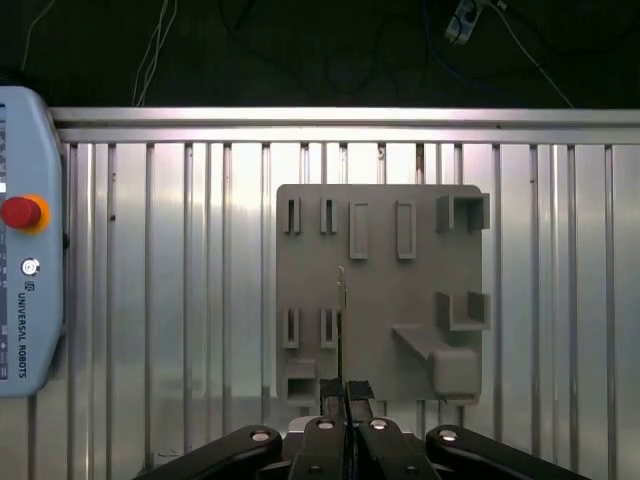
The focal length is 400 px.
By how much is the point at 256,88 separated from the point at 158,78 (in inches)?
12.34

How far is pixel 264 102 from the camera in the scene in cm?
124.4

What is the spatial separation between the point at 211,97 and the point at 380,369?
1.11m

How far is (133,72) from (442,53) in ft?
3.23

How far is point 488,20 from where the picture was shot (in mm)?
1255

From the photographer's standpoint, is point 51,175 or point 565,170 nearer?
point 51,175

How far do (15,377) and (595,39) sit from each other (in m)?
1.67

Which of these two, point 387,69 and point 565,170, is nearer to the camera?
point 565,170

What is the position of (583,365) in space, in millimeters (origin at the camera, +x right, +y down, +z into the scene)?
(274, 124, 405)

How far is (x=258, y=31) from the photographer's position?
1.25 meters

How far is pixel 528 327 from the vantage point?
1.333 ft

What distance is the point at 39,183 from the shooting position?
0.37 metres

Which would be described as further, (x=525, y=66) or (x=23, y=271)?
(x=525, y=66)

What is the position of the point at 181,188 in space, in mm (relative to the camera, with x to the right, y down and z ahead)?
(-140, -59, 406)

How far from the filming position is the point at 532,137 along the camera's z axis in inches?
16.15

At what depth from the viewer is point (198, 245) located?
40.5cm

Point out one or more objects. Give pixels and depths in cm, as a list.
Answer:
- plate [380,290]: 39.8 cm
- teach pendant [25,251]: 36.9 cm
- ribbed metal table [181,301]: 40.4 cm

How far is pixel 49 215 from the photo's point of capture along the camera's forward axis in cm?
37.1
